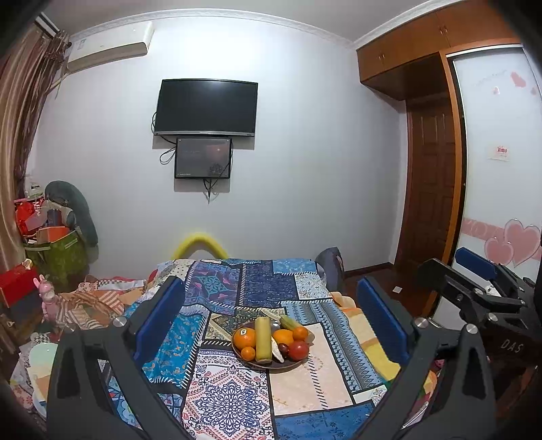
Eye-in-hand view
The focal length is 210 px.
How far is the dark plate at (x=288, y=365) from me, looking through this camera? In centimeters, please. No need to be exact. Approximately 38 cm.
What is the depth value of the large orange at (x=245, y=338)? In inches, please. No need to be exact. Estimated at 16 in.
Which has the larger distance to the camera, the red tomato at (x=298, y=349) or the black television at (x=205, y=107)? That's the black television.
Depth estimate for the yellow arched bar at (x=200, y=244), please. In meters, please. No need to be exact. 1.47 m, roughly.
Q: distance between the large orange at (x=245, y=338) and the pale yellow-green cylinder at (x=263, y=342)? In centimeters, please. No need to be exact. Approximately 4 cm.
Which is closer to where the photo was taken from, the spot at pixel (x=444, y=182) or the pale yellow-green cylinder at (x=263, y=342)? That would be the pale yellow-green cylinder at (x=263, y=342).
